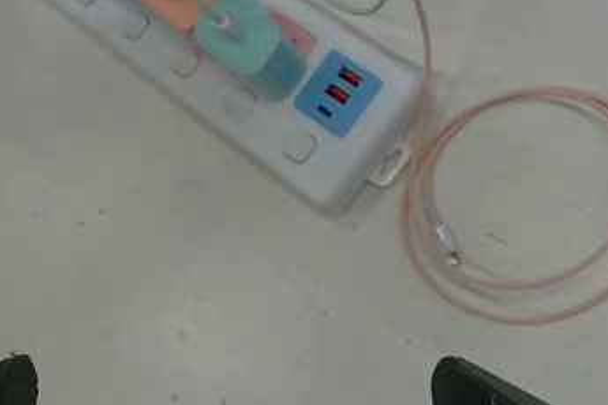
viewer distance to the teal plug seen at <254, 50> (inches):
12.4
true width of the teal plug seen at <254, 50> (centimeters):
2.8
